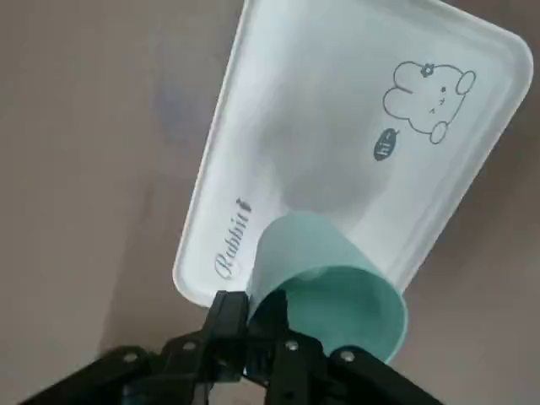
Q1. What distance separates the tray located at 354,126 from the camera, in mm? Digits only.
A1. 267

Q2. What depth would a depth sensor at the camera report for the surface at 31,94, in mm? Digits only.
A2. 253

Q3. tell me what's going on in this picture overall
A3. a black gripper reaches in from the bottom, right at a mint green cup that's tipped so its open end faces the camera. behind the cup is a white tray with rounded corners, decorated with a cartoon bunny and the word rabbit. the surface underneath is a plain brownish colour.

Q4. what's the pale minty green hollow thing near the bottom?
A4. a plastic-looking cup

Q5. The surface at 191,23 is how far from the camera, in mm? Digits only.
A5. 235

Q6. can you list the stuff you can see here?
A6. there's a mint green cup, a white tray with a bunny drawing on it, and a black gripper, all over a brownish surface.

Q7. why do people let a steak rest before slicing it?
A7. resting helps the meat hold onto its juices so less runs out when you cut it.

